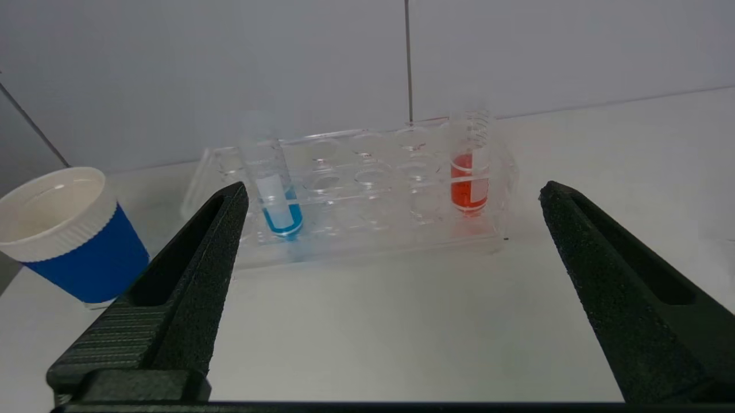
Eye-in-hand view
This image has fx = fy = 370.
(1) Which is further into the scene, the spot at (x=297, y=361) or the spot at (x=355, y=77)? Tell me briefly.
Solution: My answer is the spot at (x=355, y=77).
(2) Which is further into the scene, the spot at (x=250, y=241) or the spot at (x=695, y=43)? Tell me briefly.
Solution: My answer is the spot at (x=695, y=43).
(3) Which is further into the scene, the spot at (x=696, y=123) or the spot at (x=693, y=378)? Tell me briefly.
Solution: My answer is the spot at (x=696, y=123).
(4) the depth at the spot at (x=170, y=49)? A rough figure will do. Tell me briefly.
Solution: Its depth is about 37 centimetres.
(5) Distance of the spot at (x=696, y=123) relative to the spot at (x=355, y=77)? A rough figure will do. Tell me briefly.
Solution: Around 38 centimetres.
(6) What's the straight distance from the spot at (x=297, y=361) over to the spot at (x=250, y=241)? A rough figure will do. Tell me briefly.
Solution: approx 13 centimetres
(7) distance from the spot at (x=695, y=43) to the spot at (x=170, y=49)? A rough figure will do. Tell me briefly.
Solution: That's roughly 56 centimetres.
